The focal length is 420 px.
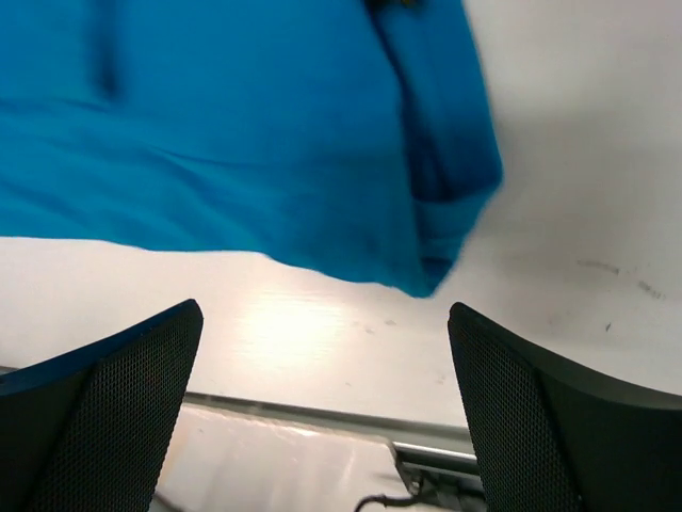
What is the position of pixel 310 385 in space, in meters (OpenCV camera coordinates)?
(-0.022, 0.089, 0.301)

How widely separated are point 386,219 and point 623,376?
0.454ft

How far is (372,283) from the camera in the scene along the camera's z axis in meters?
0.202

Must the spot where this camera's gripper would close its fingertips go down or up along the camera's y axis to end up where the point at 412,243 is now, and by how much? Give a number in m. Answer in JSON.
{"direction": "up", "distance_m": 0.024}

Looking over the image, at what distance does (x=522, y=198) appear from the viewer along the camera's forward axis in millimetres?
148

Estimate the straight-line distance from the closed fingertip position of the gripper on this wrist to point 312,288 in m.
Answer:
0.074

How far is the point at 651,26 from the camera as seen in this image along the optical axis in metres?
0.104

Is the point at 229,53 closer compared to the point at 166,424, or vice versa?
the point at 166,424

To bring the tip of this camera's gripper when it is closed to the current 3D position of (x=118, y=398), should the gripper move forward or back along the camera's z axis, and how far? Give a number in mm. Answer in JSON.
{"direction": "back", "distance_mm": 55}

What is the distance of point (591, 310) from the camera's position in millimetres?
174

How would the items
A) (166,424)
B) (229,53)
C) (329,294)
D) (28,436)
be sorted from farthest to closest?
1. (329,294)
2. (229,53)
3. (166,424)
4. (28,436)

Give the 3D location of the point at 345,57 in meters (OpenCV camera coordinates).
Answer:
(0.001, -0.064, 0.129)

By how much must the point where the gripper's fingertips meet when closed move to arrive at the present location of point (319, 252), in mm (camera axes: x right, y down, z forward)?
(-4, -21, 48)

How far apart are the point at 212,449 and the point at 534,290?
0.418 metres

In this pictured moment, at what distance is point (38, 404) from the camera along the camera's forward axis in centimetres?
7.0

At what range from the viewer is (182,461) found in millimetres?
545

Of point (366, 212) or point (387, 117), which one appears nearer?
point (387, 117)

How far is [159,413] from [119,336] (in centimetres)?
2.5

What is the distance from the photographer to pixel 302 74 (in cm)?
13.8

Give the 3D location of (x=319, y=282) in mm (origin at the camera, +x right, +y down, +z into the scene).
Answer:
(-11, 10, 216)

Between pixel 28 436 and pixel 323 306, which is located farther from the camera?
pixel 323 306

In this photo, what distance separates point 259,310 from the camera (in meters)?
0.253

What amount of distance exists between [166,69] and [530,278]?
6.50 inches

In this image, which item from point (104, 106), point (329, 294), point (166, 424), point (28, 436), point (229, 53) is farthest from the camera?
point (329, 294)

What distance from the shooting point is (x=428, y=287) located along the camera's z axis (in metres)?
0.186

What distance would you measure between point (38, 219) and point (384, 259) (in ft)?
0.708

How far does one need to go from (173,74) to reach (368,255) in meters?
0.106
